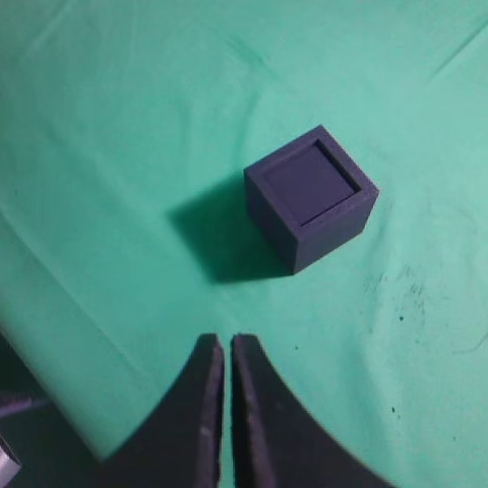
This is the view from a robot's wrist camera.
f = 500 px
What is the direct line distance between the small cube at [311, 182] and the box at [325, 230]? 4.3 centimeters.
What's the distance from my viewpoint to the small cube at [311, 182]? 42.5 centimeters.
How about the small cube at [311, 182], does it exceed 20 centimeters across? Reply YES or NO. NO.
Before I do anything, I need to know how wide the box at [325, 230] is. 10.6 centimeters.
